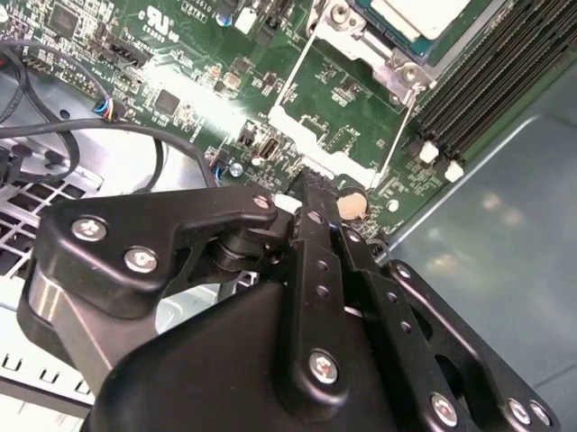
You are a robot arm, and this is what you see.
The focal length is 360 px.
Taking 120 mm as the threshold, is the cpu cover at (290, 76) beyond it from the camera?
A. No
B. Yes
B
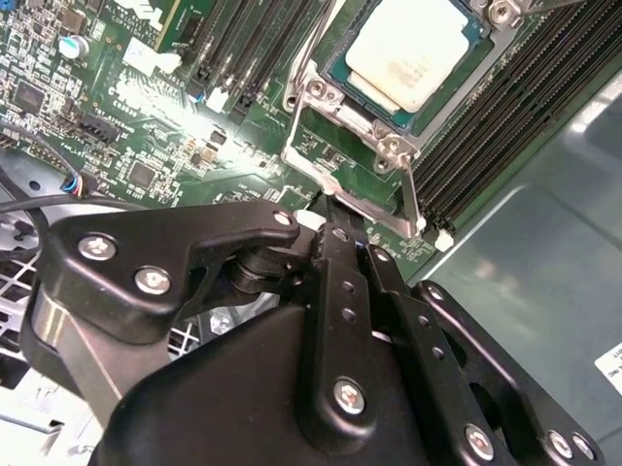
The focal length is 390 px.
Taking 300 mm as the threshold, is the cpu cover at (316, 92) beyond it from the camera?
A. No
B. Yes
A
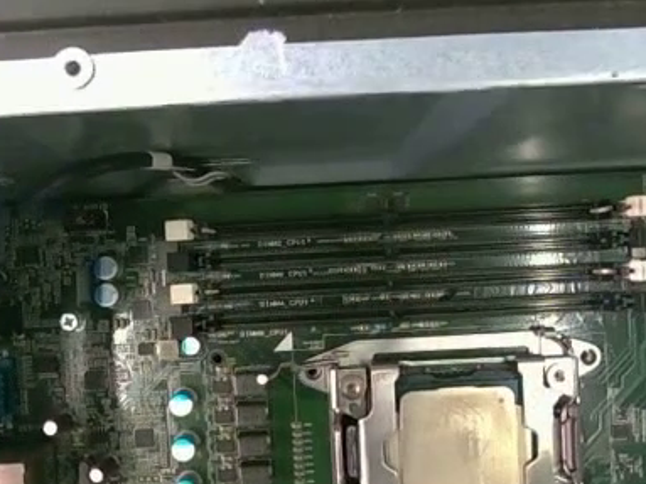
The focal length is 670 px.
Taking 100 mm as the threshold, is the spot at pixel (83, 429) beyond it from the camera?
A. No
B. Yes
B
